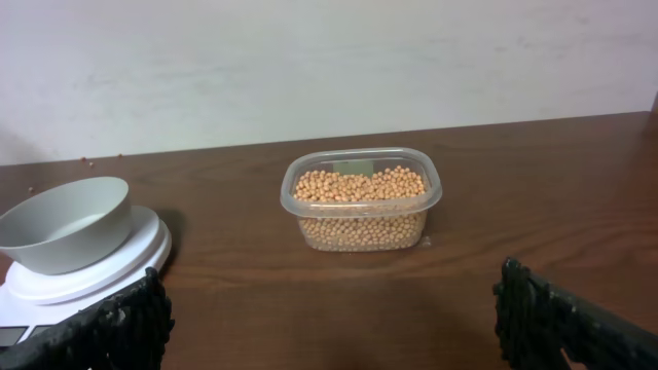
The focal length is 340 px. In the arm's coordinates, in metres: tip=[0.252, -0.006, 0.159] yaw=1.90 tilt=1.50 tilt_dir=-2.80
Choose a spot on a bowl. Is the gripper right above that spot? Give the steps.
Bowl: at (65, 239)
Where the gripper would land: below the image
Error right in the image ≈ -0.237 m
Error up in the image ≈ 0.158 m
Image right, in the arm's axes = (cos(yaw), sin(yaw)) = (cos(1.90), sin(1.90)) = (-0.323, 0.946)
Image up, in the arm's axes = (-sin(yaw), cos(yaw)) = (-0.946, -0.323)
Move = error right × image right + error up × image up = -0.237 × (-0.323, 0.946) + 0.158 × (-0.946, -0.323) = (-0.073, -0.275) m
New position = tip + move = (0.252, -0.006) + (-0.073, -0.275) = (0.179, -0.281) m
Distance to move = √((-0.073)² + (-0.275)²) = 0.285 m
Lined up (within 0.02 m)? 0.285 ≥ 0.02, so no
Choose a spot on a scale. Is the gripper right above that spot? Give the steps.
Scale: at (42, 298)
Where the gripper would land: below the image
Error right in the image ≈ -0.267 m
Error up in the image ≈ 0.139 m
Image right, in the arm's axes = (cos(yaw), sin(yaw)) = (cos(1.90), sin(1.90)) = (-0.323, 0.946)
Image up, in the arm's axes = (-sin(yaw), cos(yaw)) = (-0.946, -0.323)
Move = error right × image right + error up × image up = -0.267 × (-0.323, 0.946) + 0.139 × (-0.946, -0.323) = (-0.045, -0.297) m
New position = tip + move = (0.252, -0.006) + (-0.045, -0.297) = (0.207, -0.303) m
Distance to move = √((-0.045)² + (-0.297)²) = 0.300 m
Lined up (within 0.02 m)? 0.300 ≥ 0.02, so no
